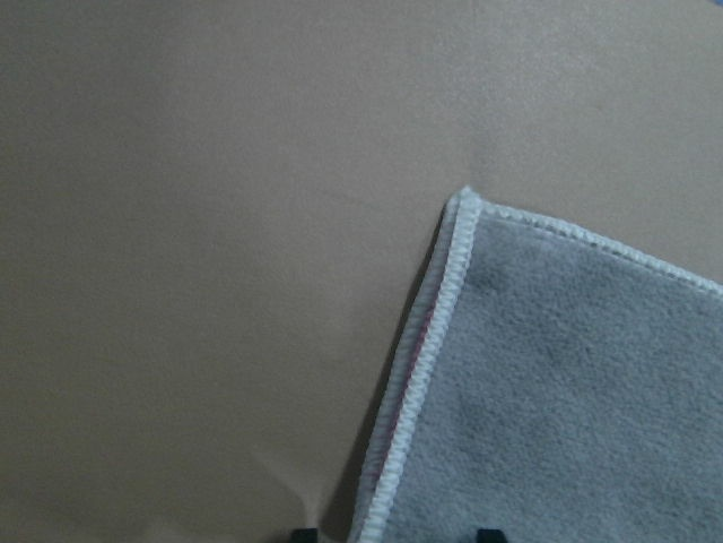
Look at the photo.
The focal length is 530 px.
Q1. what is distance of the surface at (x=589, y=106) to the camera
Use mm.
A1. roughly 177 millimetres

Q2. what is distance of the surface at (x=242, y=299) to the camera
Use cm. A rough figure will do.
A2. roughly 16 centimetres

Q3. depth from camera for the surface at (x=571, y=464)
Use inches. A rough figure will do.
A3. roughly 7 inches

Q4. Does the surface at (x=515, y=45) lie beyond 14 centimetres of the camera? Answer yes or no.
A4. yes

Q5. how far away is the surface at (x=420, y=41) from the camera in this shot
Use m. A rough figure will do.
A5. roughly 0.17 metres

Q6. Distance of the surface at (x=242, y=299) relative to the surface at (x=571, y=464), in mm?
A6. roughly 118 millimetres

